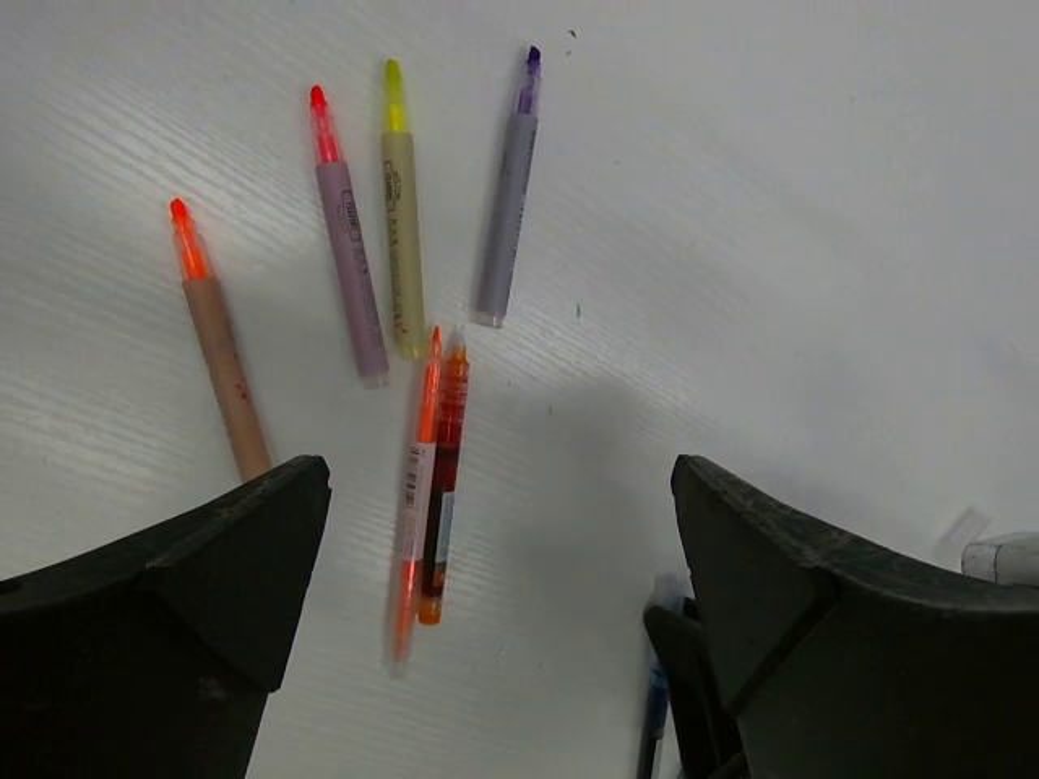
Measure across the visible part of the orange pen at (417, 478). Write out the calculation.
Actual span: about 14.2 cm
Endpoints: (397, 664), (435, 327)
Apparent span = sqrt((435 - 397)^2 + (664 - 327)^2) = 339 px
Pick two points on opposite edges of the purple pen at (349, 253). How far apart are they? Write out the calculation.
Actual span: about 10.5 cm
Endpoints: (314, 86), (377, 386)
Apparent span = sqrt((377 - 314)^2 + (386 - 86)^2) = 307 px
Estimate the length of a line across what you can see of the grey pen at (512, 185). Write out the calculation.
Actual span: about 10.4 cm
Endpoints: (487, 326), (537, 49)
Apparent span = sqrt((537 - 487)^2 + (326 - 49)^2) = 281 px
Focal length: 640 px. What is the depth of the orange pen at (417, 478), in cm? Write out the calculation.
Depth = focal length * actual span / apparent span = 640 * 14.2 / 339 = 26.8 cm
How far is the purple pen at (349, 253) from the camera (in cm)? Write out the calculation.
Depth = focal length * actual span / apparent span = 640 * 10.5 / 307 = 21.9 cm
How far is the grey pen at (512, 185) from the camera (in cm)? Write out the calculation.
Depth = focal length * actual span / apparent span = 640 * 10.4 / 281 = 23.7 cm
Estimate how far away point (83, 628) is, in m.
0.068
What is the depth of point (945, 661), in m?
0.053
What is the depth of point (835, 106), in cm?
29.0
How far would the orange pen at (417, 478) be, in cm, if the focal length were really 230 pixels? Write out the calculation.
Depth = focal length * actual span / apparent span = 230 * 14.2 / 339 = 9.6 cm
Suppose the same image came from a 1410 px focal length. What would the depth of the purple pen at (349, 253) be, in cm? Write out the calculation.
Depth = focal length * actual span / apparent span = 1410 * 10.5 / 307 = 48.2 cm
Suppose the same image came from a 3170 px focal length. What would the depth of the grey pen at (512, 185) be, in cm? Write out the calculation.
Depth = focal length * actual span / apparent span = 3170 * 10.4 / 281 = 117.3 cm
